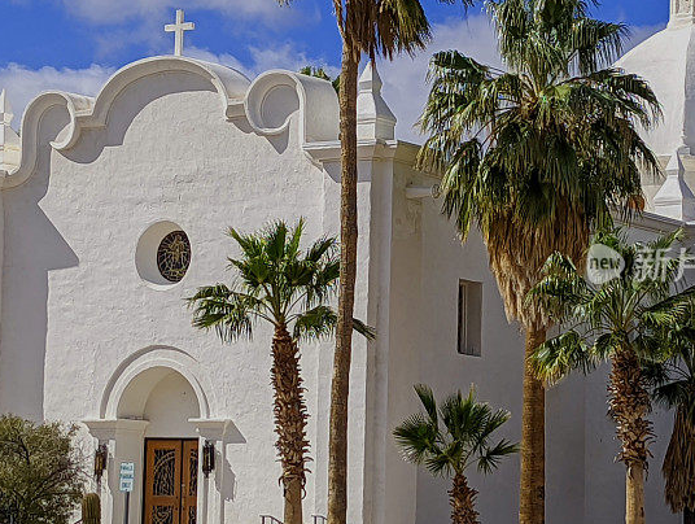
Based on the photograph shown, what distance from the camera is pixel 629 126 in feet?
91.9

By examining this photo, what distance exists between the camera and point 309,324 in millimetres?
26893

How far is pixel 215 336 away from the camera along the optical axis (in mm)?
32105

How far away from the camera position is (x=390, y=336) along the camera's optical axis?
30.5 meters

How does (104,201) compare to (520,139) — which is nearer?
(520,139)

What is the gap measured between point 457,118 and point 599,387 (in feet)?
32.5

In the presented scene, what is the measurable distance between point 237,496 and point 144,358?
11.7 ft

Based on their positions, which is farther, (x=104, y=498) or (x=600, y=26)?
(x=104, y=498)

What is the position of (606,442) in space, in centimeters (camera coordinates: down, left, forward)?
(395, -565, 3538)

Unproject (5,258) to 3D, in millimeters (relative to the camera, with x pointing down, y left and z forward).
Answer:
(-70, 7332, 34848)

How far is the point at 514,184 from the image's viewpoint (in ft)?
90.3

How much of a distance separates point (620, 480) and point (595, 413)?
65.6 inches

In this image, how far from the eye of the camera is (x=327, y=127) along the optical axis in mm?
31411

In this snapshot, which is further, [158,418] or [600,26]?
[158,418]

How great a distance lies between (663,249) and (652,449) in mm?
11173

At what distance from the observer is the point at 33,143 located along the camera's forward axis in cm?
3482

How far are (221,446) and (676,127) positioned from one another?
1871cm

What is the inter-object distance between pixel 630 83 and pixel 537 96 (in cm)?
164

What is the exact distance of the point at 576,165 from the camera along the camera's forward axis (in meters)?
27.3

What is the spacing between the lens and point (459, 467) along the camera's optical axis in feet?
83.1

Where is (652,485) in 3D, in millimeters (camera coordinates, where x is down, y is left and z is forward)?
(5007, -6836, 36276)
